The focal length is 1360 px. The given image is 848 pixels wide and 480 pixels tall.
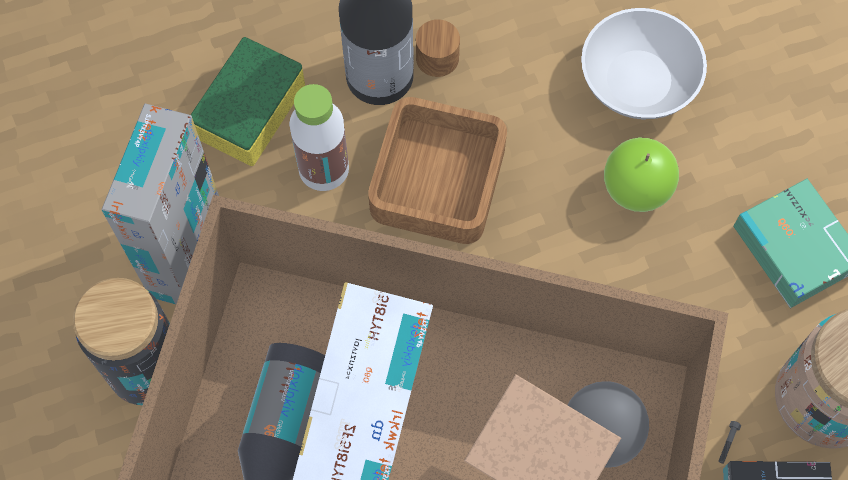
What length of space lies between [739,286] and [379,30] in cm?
37.0

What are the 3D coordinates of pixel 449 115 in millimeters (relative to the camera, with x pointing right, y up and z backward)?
(22, 108, -1171)

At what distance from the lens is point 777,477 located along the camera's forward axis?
1.05 metres

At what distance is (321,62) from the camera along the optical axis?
4.015ft

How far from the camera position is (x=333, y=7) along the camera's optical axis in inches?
49.03

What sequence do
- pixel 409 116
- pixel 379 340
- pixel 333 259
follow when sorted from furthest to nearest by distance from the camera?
pixel 409 116 → pixel 333 259 → pixel 379 340

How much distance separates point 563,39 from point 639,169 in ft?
0.57

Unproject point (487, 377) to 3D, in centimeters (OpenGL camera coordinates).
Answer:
(5.2, -11.2, -111.0)

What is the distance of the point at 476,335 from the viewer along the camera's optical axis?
112.3cm

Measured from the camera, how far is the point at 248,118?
115.9cm

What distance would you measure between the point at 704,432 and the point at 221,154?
1.593ft

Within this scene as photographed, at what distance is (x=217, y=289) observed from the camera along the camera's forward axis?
1091mm

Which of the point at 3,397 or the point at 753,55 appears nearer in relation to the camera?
the point at 3,397

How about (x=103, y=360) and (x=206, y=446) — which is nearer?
(x=103, y=360)

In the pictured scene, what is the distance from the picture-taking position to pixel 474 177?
1177 millimetres

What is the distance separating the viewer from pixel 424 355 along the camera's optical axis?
111.7cm

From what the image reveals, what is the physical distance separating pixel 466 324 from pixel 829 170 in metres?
0.35
